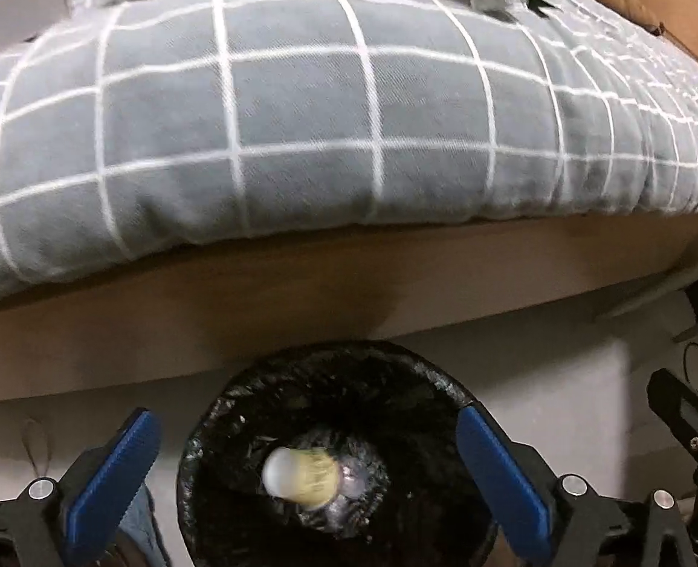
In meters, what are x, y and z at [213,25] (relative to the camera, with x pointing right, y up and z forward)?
(-0.047, 0.099, 0.109)

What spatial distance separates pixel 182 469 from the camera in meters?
0.25

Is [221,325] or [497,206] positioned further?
[221,325]

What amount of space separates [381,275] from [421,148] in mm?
110

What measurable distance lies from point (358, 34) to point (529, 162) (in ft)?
0.30

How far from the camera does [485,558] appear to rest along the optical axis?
0.812 ft

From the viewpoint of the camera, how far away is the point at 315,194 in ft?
0.42

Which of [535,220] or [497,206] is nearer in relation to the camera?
[497,206]

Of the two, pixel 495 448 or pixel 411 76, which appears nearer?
pixel 495 448

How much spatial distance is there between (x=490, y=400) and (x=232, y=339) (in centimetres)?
49.2

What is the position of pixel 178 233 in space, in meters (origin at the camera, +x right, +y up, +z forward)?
(-0.062, 0.019, 0.125)

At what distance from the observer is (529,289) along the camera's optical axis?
331 millimetres

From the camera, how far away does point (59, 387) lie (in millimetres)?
258

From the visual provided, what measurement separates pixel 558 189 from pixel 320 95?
0.417 ft

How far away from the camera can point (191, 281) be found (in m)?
0.18

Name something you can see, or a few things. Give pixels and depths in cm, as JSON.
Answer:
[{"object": "small bottle", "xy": [303, 479], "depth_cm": 37.2}]

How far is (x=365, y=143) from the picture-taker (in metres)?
0.12

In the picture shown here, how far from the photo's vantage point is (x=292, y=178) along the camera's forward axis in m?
0.12
